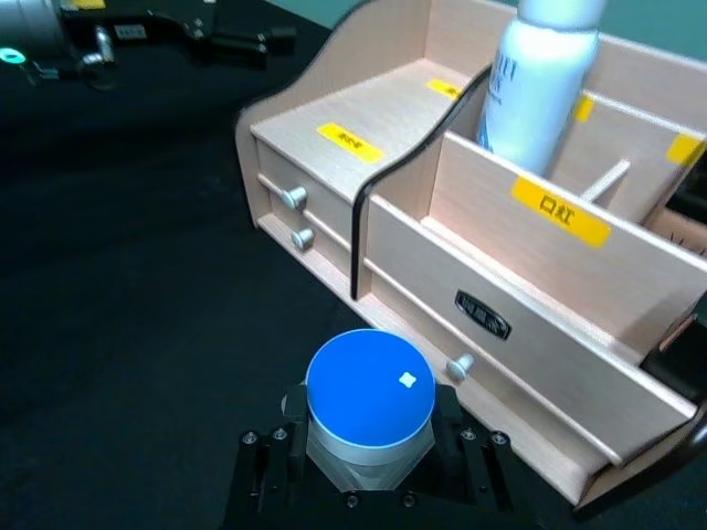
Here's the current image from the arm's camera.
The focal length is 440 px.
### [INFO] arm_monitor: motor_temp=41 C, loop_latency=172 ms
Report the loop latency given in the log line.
172 ms

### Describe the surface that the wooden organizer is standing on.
A black cloth-like surface

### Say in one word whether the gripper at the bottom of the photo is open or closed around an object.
Closed

### Point <91, 110> — depth?
17.7 in

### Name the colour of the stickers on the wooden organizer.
Yellow

### Which sits closer to the camera, point <592, 308> or point <229, 21>, in this frame?
point <592, 308>

